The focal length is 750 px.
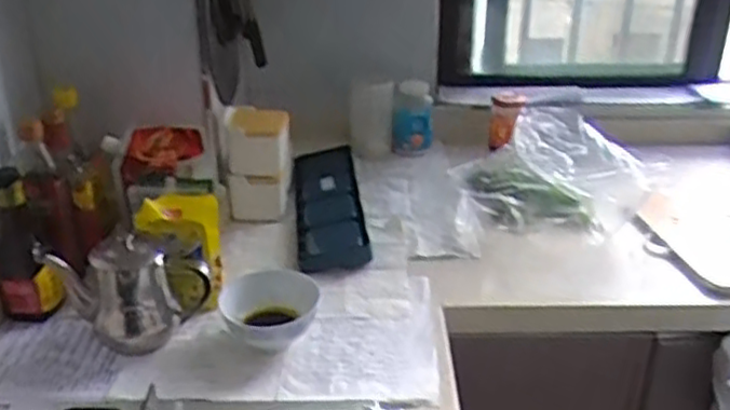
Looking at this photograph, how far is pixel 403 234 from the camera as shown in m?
1.17

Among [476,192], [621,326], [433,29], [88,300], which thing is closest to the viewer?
[88,300]

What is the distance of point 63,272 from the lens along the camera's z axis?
906mm

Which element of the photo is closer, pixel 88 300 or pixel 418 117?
pixel 88 300

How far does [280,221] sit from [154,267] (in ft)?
1.06

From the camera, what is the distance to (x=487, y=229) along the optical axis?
1.13 meters

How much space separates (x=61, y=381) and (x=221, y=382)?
18.6 centimetres

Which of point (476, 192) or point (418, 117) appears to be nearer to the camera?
point (476, 192)

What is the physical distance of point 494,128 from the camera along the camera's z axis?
4.325 feet

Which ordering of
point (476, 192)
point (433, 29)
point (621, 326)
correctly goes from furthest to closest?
point (433, 29) > point (476, 192) > point (621, 326)

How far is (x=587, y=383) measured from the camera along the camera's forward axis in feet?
3.68

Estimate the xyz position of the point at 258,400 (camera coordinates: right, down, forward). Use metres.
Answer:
(-0.121, 0.222, 0.852)

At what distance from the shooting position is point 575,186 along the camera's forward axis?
1.11 m

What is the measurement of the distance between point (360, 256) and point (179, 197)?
0.26 m

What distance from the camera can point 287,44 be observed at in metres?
1.37

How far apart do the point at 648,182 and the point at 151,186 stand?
733 mm

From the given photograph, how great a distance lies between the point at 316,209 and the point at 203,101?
241 mm

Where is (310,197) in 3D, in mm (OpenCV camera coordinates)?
(-89, -11, 1225)

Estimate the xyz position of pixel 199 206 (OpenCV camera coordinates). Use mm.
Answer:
(-222, 2, 1006)

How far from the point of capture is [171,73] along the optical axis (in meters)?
1.11

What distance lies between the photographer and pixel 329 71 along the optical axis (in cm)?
134.4

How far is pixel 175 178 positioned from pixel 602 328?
2.082 ft

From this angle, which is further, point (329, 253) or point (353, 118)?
point (353, 118)
